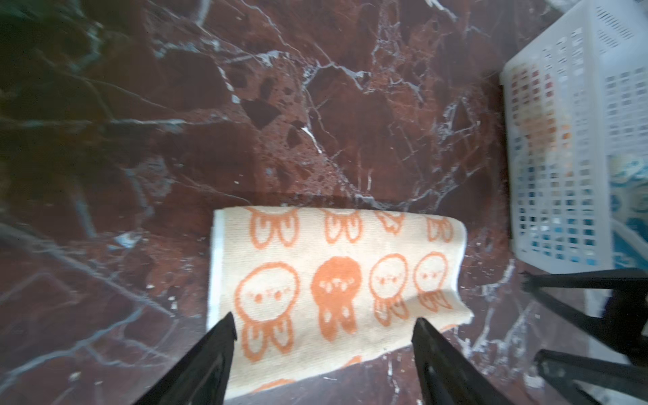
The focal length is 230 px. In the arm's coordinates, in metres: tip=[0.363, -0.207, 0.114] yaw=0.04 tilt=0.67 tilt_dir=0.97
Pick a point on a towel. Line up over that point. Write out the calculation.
Towel: pixel (327, 280)
Spot straight below the gripper: (269, 279)
Error right in the picture ≈ 0.053 m
Error up in the picture ≈ -0.008 m
Picture right, in the arm's axes = (cos(yaw), sin(yaw)) = (cos(0.04), sin(0.04)) = (0.999, 0.040)
Picture up, in the arm's axes = (-sin(yaw), cos(yaw)) = (-0.040, 0.999)
Move = error right × picture right + error up × picture up = 0.053 × (0.999, 0.040) + (-0.008) × (-0.040, 0.999) = (0.053, -0.006) m
Target = tip + move = (0.363, -0.207) + (0.053, -0.006) = (0.416, -0.213) m
Length of the move = √(0.053² + (-0.006)²) = 0.053 m
Lined up to begin with (within 0.02 m)? 0.053 ≥ 0.02, so no
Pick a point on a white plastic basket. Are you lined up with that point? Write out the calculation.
White plastic basket: pixel (574, 82)
Spot straight below the gripper: (269, 279)
Error right in the picture ≈ 0.323 m
Error up in the picture ≈ 0.183 m
Picture right, in the arm's axes = (cos(yaw), sin(yaw)) = (cos(0.04), sin(0.04)) = (0.999, 0.040)
Picture up, in the arm's axes = (-sin(yaw), cos(yaw)) = (-0.040, 0.999)
Move = error right × picture right + error up × picture up = 0.323 × (0.999, 0.040) + 0.183 × (-0.040, 0.999) = (0.315, 0.196) m
Target = tip + move = (0.363, -0.207) + (0.315, 0.196) = (0.678, -0.011) m
Length of the move = √(0.315² + 0.196²) = 0.371 m
Lined up (within 0.02 m)? 0.371 ≥ 0.02, so no
